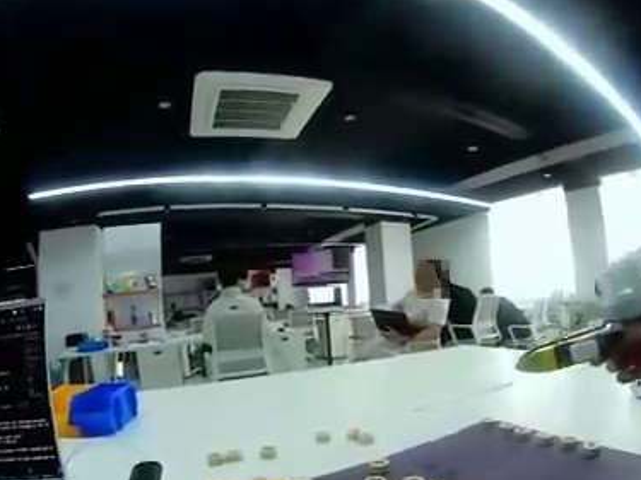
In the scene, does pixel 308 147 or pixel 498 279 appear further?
pixel 498 279

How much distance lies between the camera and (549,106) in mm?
2909

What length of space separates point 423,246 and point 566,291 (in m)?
2.940

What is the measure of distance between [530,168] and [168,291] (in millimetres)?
5644

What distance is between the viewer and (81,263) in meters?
4.449

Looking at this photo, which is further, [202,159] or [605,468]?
[202,159]

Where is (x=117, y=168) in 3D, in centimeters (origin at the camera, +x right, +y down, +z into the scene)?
(-214.5, -88.1, 338.6)

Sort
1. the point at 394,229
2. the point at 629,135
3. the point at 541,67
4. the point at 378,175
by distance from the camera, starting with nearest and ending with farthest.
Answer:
the point at 541,67
the point at 629,135
the point at 378,175
the point at 394,229

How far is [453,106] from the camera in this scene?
311.2cm

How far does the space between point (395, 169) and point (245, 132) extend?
7.749 ft

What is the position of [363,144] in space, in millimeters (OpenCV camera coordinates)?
(447, -1068, 3876)

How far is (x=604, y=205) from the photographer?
12.803 ft

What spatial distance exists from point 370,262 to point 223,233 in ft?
8.829

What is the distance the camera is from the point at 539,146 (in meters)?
3.798

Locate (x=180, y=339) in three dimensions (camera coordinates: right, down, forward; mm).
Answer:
(-1317, 860, 3088)

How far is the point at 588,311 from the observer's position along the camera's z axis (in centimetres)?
383.5

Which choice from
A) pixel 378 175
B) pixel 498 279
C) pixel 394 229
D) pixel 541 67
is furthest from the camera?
pixel 394 229

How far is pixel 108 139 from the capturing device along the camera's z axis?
9.184 feet

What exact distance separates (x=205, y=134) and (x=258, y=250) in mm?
3549

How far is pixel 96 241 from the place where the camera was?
15.214 feet

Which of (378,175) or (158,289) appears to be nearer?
(158,289)

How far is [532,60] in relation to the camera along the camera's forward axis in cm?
228.0

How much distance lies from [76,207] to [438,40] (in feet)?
15.569
